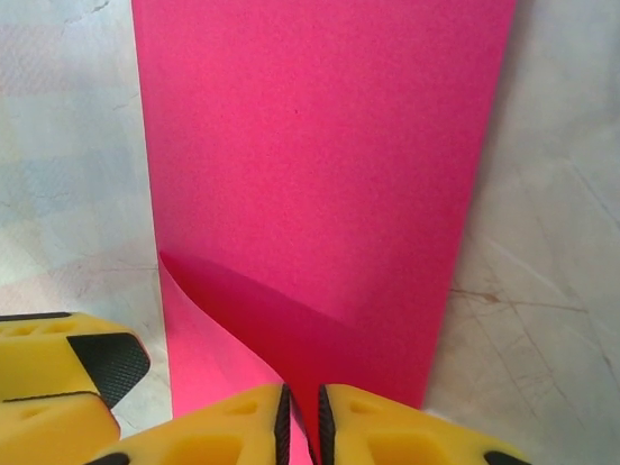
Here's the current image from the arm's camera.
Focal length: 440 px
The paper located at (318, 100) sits 6.3 cm from the gripper's fingertips.
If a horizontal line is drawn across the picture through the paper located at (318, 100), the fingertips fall below it.
